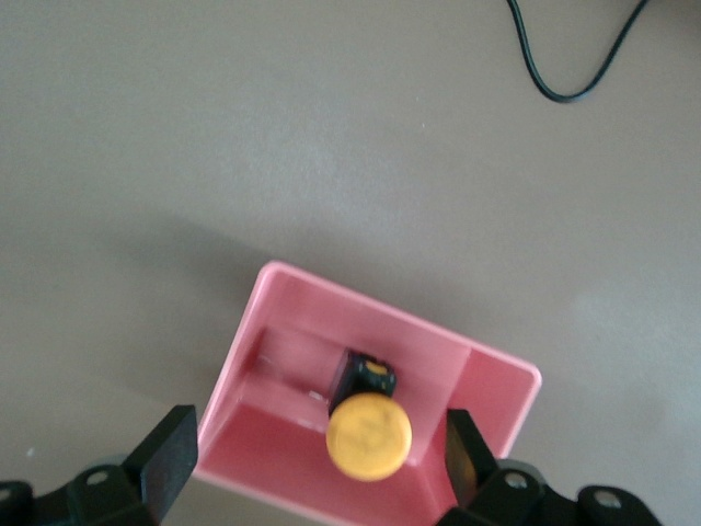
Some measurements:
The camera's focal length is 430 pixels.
Operator: Please tell me whether the yellow button at <370, 432> or the spot at pixel <435, 265> is farther from the camera.
Robot: It's the spot at pixel <435, 265>.
Operator: In the actual world, the spot at pixel <218, 294> is how far from the yellow button at <370, 432>? Report lengths in mm. No need to be exact.
Robot: It comes to 128 millimeters.
Operator: what is distance of the spot at pixel <218, 294> to the camera
Report lengths in mm. No need to be exact.
Robot: Its depth is about 260 millimeters.
Operator: Please tell me the depth of the spot at pixel <210, 504> as seen from the camera. Report lengths in mm. No need to be exact.
Robot: 272 millimeters or so.
Operator: Distance of the spot at pixel <395, 230> from the lens? Report lengths in mm. No need to be exact.
Robot: Depth: 264 millimeters.
Operator: Can you tell how far the spot at pixel <22, 60> is from the camera? Report lengths in mm. No need to be exact.
Robot: 240 millimeters, roughly.
Operator: How far off is the spot at pixel <391, 327> from whoever took this picture? Report lengths in mm. No need to be exact.
Robot: Maybe 268 millimeters.
Operator: Depth reading at the spot at pixel <151, 419>? Report lengths in mm. No need to be exact.
Robot: 265 millimeters from the camera.
